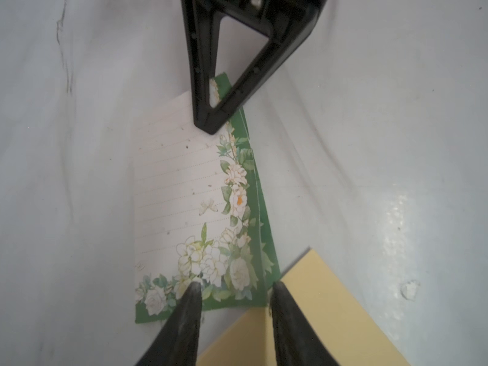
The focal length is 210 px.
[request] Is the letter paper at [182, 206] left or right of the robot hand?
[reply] left
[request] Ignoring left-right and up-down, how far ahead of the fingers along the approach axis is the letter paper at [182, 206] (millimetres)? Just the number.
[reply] 48
